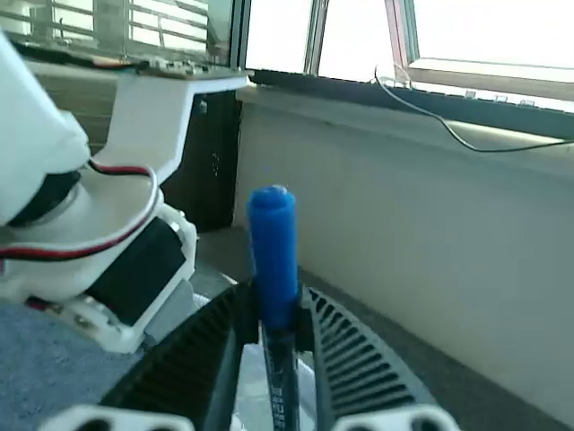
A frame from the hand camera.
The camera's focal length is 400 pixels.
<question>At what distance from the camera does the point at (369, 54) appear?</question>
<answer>I'd estimate 84.7 cm.</answer>
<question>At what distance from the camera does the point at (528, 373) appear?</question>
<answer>I'd estimate 41.6 cm.</answer>
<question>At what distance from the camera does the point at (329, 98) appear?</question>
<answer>I'd estimate 50.8 cm.</answer>
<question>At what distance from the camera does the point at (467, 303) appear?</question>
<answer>I'd estimate 45.3 cm.</answer>
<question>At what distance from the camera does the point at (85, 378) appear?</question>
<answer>I'd estimate 37.6 cm.</answer>
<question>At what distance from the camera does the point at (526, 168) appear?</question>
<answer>I'd estimate 38.2 cm.</answer>
